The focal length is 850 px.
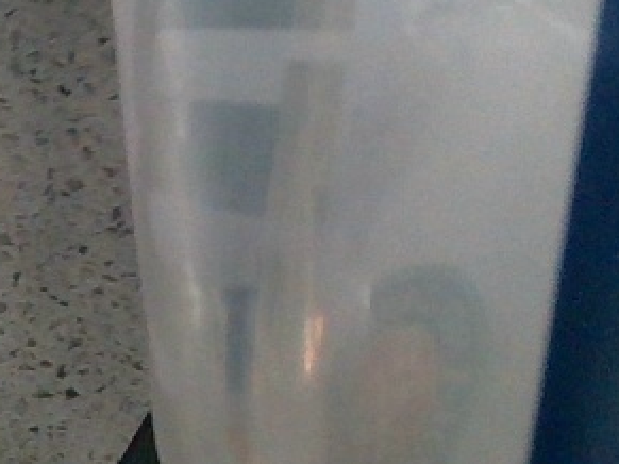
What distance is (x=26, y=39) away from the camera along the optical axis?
0.137 metres

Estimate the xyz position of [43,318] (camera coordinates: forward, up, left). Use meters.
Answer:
(0.151, -0.016, 0.049)

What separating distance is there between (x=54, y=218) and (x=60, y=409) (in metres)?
0.038

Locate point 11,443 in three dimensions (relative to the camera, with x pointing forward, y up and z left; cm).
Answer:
(15.2, -3.9, 5.5)

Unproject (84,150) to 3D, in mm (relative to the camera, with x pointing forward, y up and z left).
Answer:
(148, 15, 41)

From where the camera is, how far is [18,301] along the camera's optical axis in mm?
146

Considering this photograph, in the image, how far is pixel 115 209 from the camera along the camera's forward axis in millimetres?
156

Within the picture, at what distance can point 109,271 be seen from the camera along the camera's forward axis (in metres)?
0.158

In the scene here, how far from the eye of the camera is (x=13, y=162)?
140 millimetres

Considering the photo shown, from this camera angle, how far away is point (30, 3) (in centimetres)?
13.6

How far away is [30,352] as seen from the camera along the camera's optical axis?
0.150m

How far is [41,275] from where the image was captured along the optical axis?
0.486ft

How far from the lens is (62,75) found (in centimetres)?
14.3
